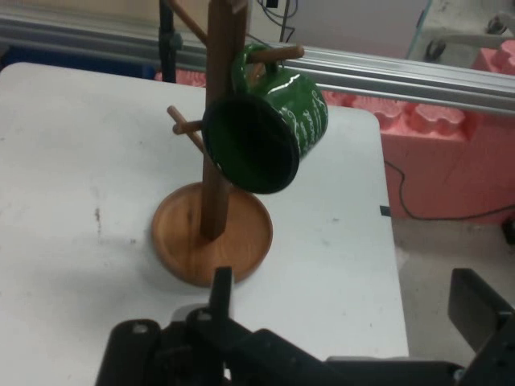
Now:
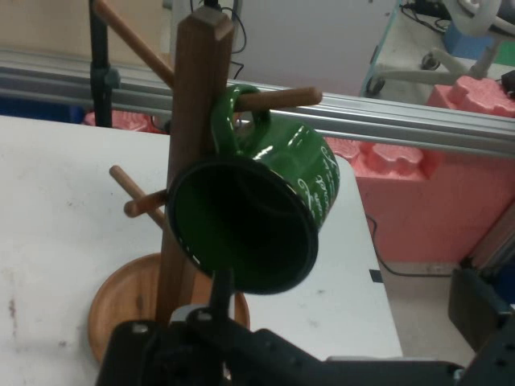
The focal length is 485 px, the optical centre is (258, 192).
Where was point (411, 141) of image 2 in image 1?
[446, 102]
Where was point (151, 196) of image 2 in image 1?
[191, 123]
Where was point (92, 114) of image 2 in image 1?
[160, 73]
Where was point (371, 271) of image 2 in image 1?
[381, 207]
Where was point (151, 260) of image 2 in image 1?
[198, 186]
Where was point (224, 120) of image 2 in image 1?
[239, 69]
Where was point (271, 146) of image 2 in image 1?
[274, 89]
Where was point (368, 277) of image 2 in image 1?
[378, 211]
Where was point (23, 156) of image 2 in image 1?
[105, 104]
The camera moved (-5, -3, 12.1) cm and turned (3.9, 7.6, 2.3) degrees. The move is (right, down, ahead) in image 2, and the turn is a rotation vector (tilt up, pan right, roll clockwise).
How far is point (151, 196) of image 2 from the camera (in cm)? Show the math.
Same point in image 1: (191, 123)
Lens distortion: small
Corrected for the turn = (191, 123) rotated by (-3.9, -7.6, -2.3) degrees = (122, 159)
Parallax in y = 159 − 196 = -37 px
Pixels from centre = 159 − 192 = -33 px
Depth = (focal length × move down − pixels from centre × move ahead) / parallax = (485 × (-3) − (-33) × 12.1) / (-37) = (-1455 − (-399.3)) / (-37) = -1055.7 / (-37) = 28.5 cm
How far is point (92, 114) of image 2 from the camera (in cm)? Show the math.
Same point in image 1: (160, 73)
Lens distortion: small
Corrected for the turn = (160, 73) rotated by (-3.9, -7.6, -2.3) degrees = (88, 109)
Parallax in y = 109 − 114 = -5 px, too small to triangulate
Estimated depth ≈ 101.8 cm
